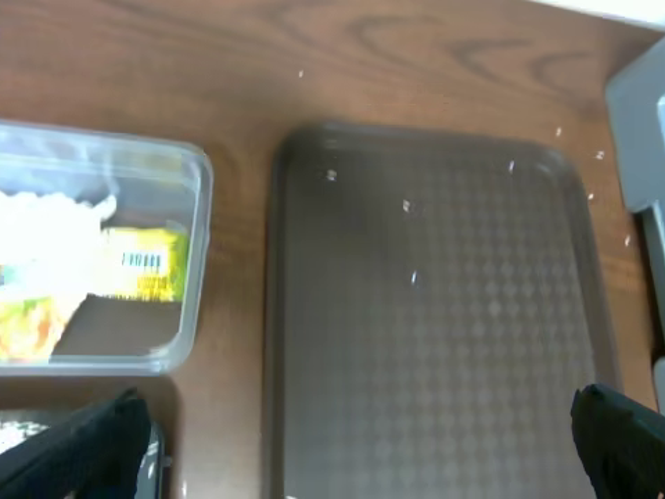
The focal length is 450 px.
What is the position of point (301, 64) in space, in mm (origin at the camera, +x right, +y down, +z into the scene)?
(-29, -176, 430)

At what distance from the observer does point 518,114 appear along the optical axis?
0.459 metres

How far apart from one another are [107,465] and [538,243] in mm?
408

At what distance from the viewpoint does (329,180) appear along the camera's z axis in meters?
0.397

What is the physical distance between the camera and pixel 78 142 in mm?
269

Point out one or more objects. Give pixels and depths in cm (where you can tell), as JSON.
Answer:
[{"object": "tub", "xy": [193, 237]}, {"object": "tissue", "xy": [35, 221], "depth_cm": 33.0}]

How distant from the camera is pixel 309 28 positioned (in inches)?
17.50

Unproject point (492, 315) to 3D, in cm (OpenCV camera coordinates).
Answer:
(14.0, 5.7, 38.4)

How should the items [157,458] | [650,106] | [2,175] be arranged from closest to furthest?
1. [157,458]
2. [2,175]
3. [650,106]

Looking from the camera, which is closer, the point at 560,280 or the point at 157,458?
the point at 157,458

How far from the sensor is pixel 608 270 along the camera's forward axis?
42.1 cm

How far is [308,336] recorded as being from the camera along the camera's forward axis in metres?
0.353

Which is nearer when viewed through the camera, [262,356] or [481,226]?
[262,356]

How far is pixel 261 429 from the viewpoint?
0.327 meters

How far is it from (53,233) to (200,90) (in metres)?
0.171

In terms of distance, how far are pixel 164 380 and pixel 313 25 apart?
0.352 meters

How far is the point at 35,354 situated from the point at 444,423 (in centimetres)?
28.9

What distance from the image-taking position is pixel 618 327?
15.84 inches
